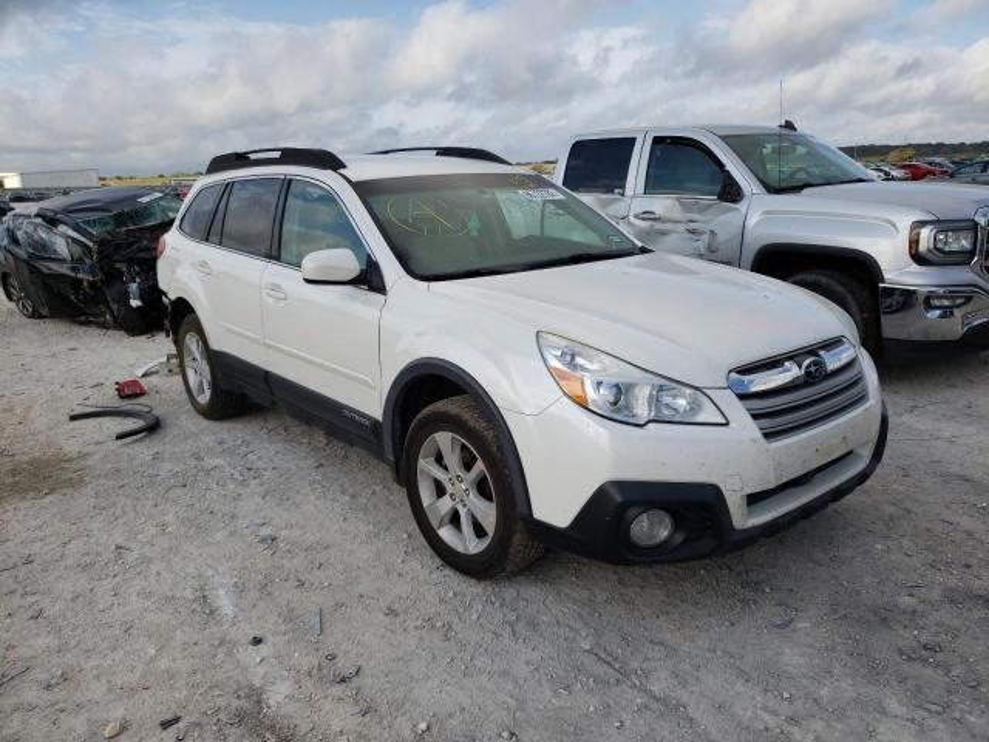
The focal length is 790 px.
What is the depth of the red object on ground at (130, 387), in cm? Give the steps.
Edge pixels: (115, 392), (144, 386)
Actual size: about 23.6 cm
Apparent size = sqrt((144 - 115)^2 + (392 - 386)^2) = 30 px
Depth = focal length * actual size / apparent size = 790 * 23.6 / 30 = 621.5 cm
